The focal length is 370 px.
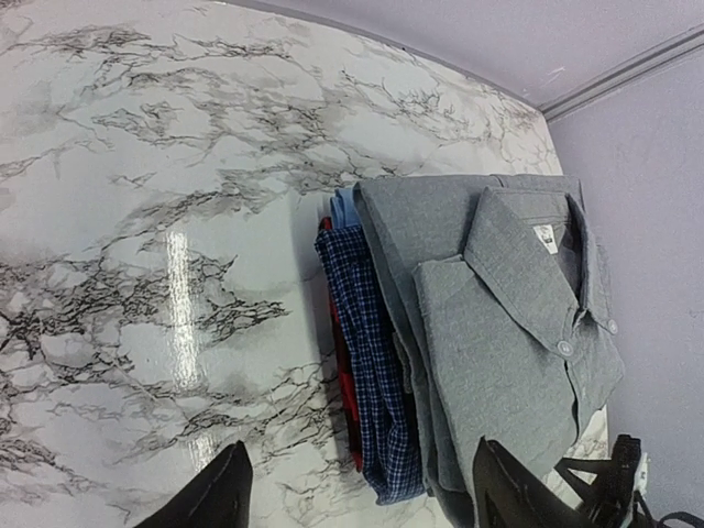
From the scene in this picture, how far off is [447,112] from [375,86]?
11.3 cm

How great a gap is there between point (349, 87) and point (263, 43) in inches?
4.04

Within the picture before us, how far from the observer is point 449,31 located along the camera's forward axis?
427 mm

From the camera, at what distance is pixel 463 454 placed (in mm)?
183

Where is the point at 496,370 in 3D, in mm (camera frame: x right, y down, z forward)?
(83, 59, 207)

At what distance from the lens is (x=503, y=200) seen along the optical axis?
231mm

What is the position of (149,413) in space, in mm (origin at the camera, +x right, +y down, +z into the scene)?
(-140, 95, 209)

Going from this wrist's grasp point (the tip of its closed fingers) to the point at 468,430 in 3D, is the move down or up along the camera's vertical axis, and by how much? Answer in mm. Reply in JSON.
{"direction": "down", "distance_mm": 36}

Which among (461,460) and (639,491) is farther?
(639,491)

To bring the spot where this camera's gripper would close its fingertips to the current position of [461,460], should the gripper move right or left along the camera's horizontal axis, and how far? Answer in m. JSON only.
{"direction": "right", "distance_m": 0.056}

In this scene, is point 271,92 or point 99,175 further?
point 271,92

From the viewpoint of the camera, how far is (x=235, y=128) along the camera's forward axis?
0.285 meters

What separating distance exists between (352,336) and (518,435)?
0.420 feet

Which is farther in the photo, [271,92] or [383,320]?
[271,92]

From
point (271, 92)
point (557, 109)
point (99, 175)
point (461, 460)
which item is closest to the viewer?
point (461, 460)

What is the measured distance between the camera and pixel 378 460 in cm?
23.6

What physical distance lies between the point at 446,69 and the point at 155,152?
16.25 inches

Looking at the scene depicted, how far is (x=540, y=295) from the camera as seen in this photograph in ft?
0.750

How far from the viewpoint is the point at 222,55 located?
291 millimetres

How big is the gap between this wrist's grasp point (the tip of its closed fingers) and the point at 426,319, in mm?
111

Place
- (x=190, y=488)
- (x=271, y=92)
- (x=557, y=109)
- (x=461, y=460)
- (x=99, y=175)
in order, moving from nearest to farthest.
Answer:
(x=190, y=488) < (x=461, y=460) < (x=99, y=175) < (x=271, y=92) < (x=557, y=109)

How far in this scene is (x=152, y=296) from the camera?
0.227 metres

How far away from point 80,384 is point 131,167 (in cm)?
15.8

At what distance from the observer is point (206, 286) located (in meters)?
0.249

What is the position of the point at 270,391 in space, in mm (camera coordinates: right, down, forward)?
(-65, 88, 257)

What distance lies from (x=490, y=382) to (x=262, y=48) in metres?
0.353

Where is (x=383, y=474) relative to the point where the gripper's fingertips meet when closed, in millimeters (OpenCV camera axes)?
(16, 87, 138)
